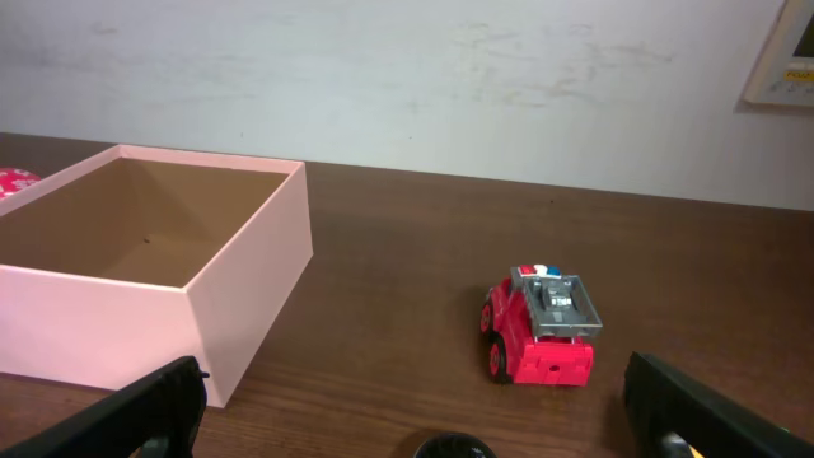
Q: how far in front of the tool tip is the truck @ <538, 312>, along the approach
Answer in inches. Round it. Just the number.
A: 6
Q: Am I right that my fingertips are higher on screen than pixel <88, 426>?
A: yes
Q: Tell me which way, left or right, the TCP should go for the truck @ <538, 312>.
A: right
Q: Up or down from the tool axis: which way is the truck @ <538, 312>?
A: down
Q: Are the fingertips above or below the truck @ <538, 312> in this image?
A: below
